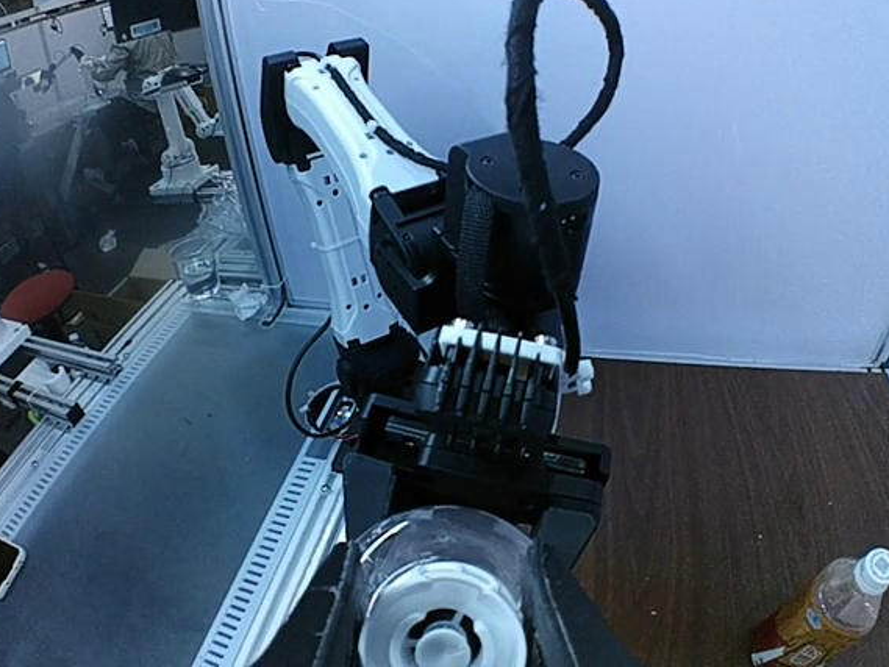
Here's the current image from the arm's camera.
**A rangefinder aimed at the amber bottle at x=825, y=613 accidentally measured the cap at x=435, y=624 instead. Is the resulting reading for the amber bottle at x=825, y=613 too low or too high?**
too low

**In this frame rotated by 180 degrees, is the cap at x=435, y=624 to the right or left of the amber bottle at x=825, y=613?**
right

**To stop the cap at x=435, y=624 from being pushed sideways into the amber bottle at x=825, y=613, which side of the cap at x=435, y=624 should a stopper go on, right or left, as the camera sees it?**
right

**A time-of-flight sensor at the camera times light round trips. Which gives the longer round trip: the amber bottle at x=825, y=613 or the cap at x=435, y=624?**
the amber bottle

